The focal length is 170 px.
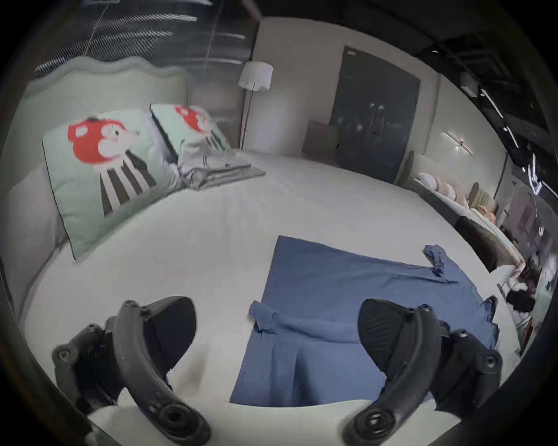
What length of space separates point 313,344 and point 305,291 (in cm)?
9.0

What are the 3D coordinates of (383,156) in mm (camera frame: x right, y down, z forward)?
(1781, -1133, 2323)

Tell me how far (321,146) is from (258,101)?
1.34 m

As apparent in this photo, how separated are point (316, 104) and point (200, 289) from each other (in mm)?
2726

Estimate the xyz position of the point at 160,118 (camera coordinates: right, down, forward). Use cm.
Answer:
(-53.8, -47.2, 52.1)

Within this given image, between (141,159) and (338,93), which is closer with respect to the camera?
(141,159)

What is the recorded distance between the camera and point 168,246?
282mm

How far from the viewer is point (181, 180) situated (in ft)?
1.60

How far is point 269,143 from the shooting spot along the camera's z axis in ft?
7.96

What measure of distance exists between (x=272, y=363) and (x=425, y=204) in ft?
4.24

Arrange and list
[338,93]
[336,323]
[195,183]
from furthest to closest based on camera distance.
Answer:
[338,93] → [195,183] → [336,323]

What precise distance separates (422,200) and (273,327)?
1.37 metres

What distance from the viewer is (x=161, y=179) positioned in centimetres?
39.9

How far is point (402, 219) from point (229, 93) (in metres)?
2.28

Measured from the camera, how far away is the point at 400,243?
412 millimetres

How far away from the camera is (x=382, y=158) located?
7.711ft

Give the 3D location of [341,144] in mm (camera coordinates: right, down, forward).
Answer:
(994, -1259, 2359)

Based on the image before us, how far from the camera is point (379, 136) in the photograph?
2.15 m

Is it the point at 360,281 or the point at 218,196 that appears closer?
the point at 360,281

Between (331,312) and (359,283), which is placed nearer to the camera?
(331,312)

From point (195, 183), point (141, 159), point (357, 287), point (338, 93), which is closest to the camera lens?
point (357, 287)

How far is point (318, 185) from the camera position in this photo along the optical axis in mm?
686

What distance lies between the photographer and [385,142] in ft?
7.15
